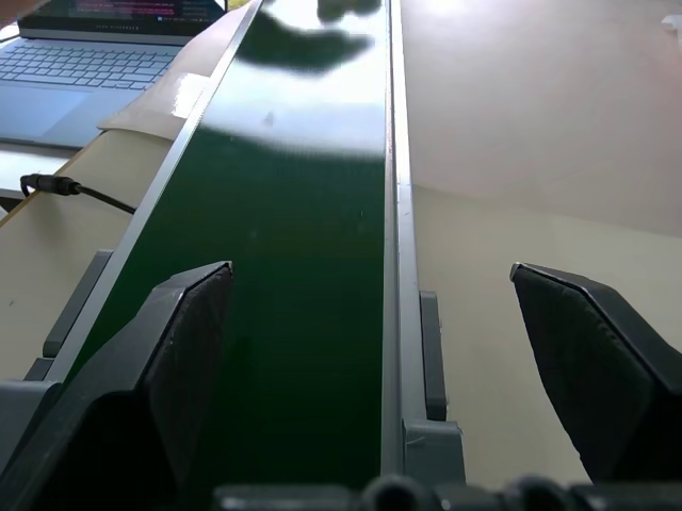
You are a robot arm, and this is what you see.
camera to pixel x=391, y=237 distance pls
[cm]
That's 13.3 centimeters.
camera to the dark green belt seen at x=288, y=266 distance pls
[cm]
That's 12.7 centimeters.
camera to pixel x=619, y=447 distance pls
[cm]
That's 6.7 centimeters.
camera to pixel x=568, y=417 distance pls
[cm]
That's 8.0 centimeters.
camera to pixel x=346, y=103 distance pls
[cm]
That's 18.2 centimeters.
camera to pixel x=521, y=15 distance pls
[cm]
That's 38.5 centimeters.
